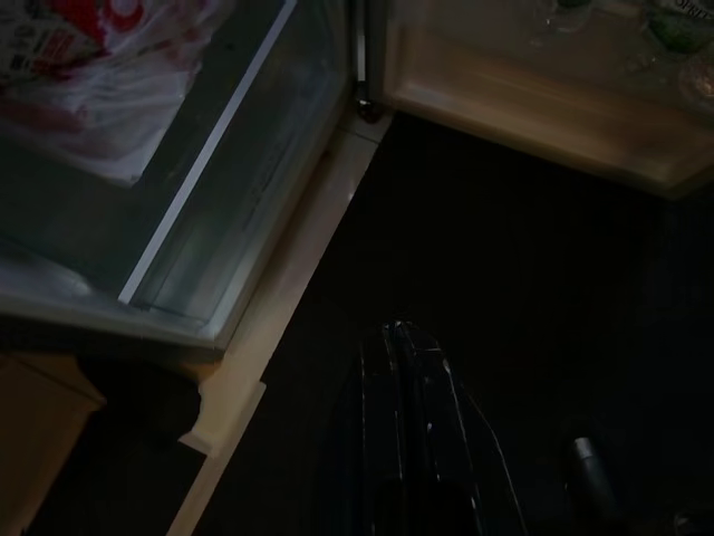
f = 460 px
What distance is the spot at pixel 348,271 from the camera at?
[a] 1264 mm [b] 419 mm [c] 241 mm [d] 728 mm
[d] 728 mm
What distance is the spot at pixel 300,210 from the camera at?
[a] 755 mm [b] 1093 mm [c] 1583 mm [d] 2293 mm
[a] 755 mm
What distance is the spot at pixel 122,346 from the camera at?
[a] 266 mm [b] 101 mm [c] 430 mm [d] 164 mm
[c] 430 mm
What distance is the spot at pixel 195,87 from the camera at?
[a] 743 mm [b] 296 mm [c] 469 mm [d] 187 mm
[c] 469 mm
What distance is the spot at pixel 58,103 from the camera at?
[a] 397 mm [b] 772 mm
[a] 397 mm
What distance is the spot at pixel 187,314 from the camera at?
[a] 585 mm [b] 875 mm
[a] 585 mm
